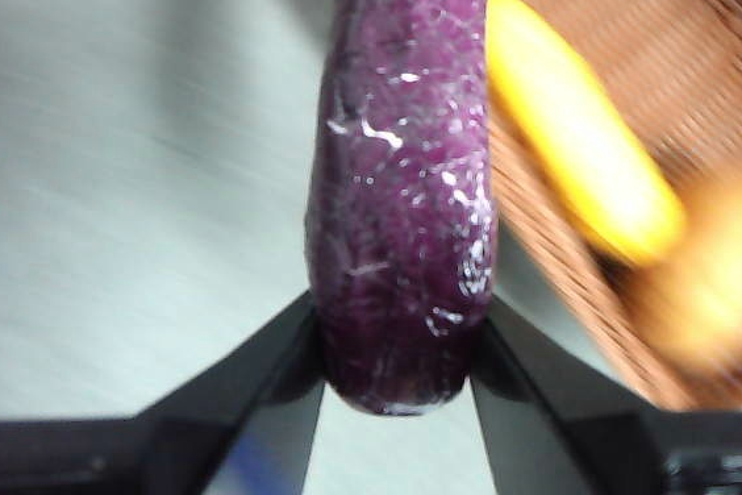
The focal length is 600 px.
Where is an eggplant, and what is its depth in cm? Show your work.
Location: (400, 219)
Opposite edges: (316, 138), (487, 138)
Span in the image = 487 - 316 = 171 px
Actual span ≈ 2.8 cm
Distance = focal length × actual span / span in the image = 600 × 2.8 / 171 = 9.8 cm
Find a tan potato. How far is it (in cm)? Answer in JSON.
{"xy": [712, 304], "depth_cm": 26.3}
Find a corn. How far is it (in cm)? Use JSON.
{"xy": [613, 191], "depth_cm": 26.4}
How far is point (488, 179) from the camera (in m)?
0.101
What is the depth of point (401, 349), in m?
0.100
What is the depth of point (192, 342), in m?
0.242
